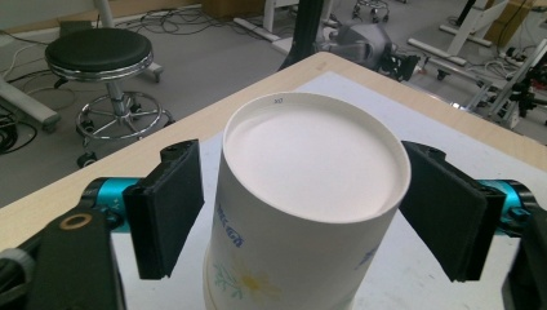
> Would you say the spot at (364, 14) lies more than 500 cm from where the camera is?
No.
